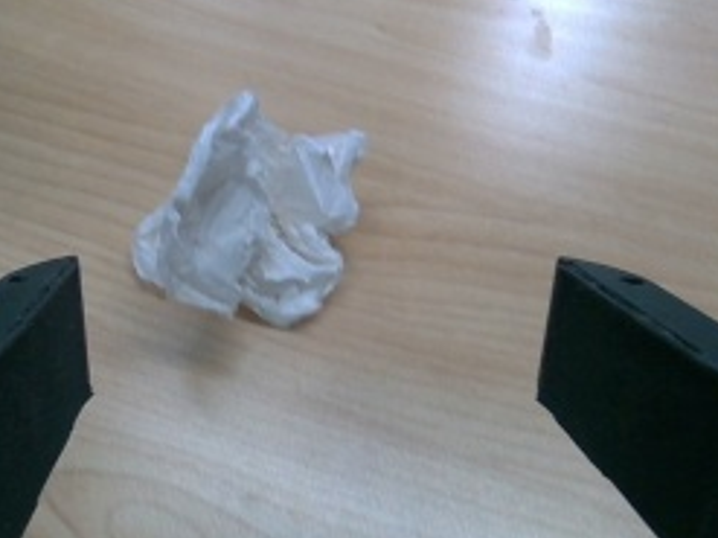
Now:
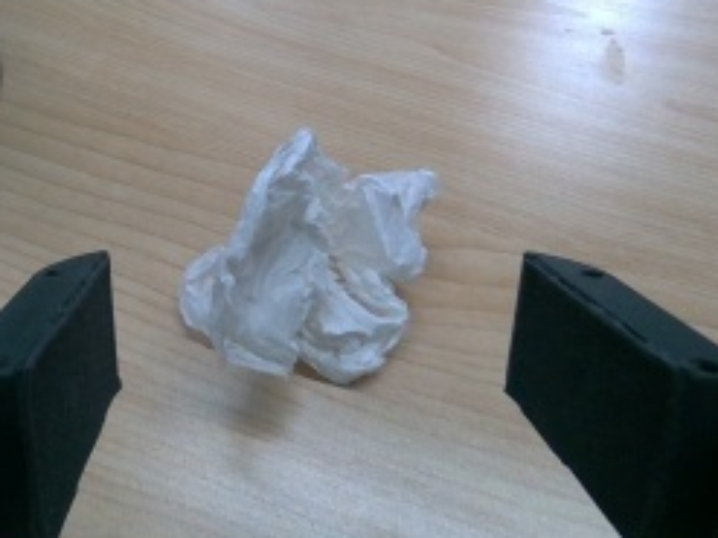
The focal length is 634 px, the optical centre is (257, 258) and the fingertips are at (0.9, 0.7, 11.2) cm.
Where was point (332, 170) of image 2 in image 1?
[272, 133]
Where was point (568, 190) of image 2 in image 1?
[494, 154]
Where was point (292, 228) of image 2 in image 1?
[234, 181]
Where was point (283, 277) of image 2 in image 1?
[227, 226]
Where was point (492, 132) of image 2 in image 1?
[426, 103]
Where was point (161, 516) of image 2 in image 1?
[112, 445]
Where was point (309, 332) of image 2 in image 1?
[251, 279]
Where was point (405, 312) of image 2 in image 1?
[339, 261]
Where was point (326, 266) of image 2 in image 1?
[267, 219]
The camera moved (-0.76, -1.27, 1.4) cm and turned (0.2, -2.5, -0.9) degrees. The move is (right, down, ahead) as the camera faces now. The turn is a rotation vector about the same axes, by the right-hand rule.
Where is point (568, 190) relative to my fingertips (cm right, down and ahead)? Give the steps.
Same point in image 1: (494, 154)
Lens distortion: small
Without the rotation = (494, 154) rotated by (-0.2, 2.5, 0.9) degrees = (528, 158)
Disparity in x = 528 - 568 = -40 px
Pixels from centre = 528 - 257 = 271 px
Depth = (focal length × move right - pixels from centre × move ahead) / disparity = (634 × (-0.76) - 271 × 1.4) / (-40) = (-481.84 - 379.4) / (-40) = -861.24 / (-40) = 21.5 cm
Right of the camera = (x - centre x) × depth / focal length = (568 - 257) × 21.5 / 634 = 10.5 cm
Down from the camera = (y - centre y) × depth / focal length = (190 - 258) × 21.5 / 634 = -2.3 cm
From the fingertips = (right, down, depth) - fingertips = (10.5, -2.3, 21.5) - (0.9, 0.7, 11.2) = (9.6, -3.0, 10.3) cm
Between the fingers? no
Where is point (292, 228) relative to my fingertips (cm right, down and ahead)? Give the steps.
Same point in image 1: (234, 181)
Lens distortion: small
Without the rotation = (234, 181) rotated by (-0.2, 2.5, 0.9) degrees = (263, 183)
Disparity in y = 183 - 228 = -45 px
Pixels from centre = 183 - 258 = -75 px
Depth = (focal length × move down - pixels from centre × move ahead) / disparity = (634 × (-1.27) - (-75) × 1.4) / (-45) = (-805.18 - (-105)) / (-45) = -700.18 / (-45) = 15.6 cm
Right of the camera = (x - centre x) × depth / focal length = (292 - 257) × 15.6 / 634 = 0.9 cm
Down from the camera = (y - centre y) × depth / focal length = (228 - 258) × 15.6 / 634 = -0.7 cm
From the fingertips = (right, down, depth) - fingertips = (0.9, -0.7, 15.6) - (0.9, 0.7, 11.2) = (0.0, -1.4, 4.4) cm
Between the fingers? no
